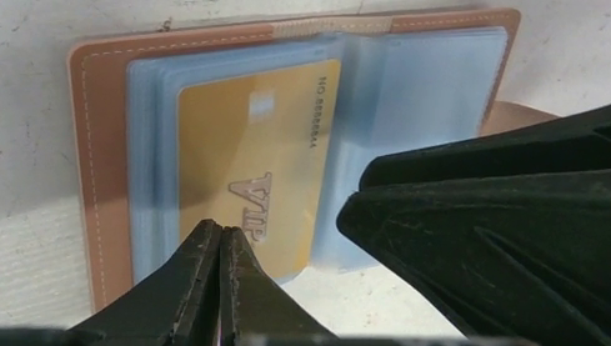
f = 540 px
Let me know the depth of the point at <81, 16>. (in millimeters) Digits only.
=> 128
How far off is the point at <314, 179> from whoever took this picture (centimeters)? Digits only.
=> 18.8
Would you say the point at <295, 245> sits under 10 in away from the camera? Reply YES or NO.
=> YES.
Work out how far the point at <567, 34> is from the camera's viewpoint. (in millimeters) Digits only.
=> 245
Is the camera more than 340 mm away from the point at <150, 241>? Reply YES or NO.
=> NO.
